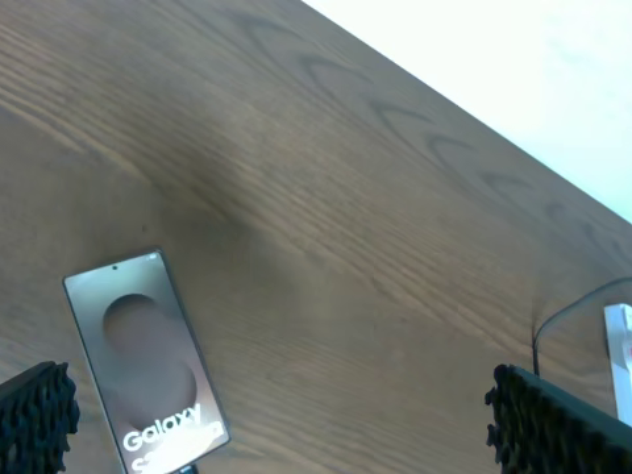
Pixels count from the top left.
Q1. Would you say the surface at [565, 354] sits under 100 cm away from the camera?
A1. yes

Q2. I'd like the distance from the camera to the surface at [95, 116].
A2. ~36.8 cm

Q3. Work out how far the surface at [556, 65] is from the camera's viewpoint.
A3. ~56.6 cm

Q4. quick q: the surface at [383, 399] farther from cam than the surface at [595, 354]?
A4. no

Q5. Compare the depth of the surface at [510, 87] and the surface at [7, 207]. Which is farther?
A5. the surface at [510, 87]

